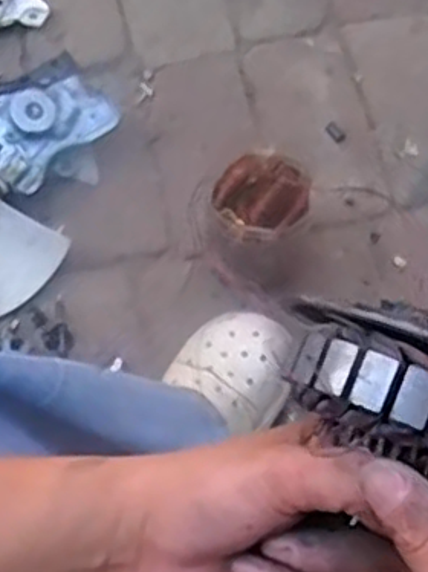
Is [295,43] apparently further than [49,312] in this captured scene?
Yes

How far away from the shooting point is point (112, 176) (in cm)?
94.1

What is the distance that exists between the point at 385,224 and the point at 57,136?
0.351m

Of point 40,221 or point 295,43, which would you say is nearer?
point 40,221

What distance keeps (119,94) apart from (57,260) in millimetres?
215

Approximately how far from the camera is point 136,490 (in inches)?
12.61

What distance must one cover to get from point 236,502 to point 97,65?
0.796 m

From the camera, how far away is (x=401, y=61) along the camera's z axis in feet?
3.272

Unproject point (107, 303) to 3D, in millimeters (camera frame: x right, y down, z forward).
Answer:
(-107, 18, 890)

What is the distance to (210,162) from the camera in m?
0.954

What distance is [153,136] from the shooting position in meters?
0.967

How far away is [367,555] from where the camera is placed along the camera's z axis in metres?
0.304

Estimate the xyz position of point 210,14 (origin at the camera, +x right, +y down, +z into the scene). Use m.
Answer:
(-0.005, -0.309, 1.028)

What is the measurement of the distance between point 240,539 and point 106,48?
0.816 m

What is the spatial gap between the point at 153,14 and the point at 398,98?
0.299 meters

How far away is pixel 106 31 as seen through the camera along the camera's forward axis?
1036 mm

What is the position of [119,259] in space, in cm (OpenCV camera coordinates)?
(-9.6, -2.7, 90.5)

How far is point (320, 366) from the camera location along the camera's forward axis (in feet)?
0.974

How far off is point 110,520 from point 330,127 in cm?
70.5

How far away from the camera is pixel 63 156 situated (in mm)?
924
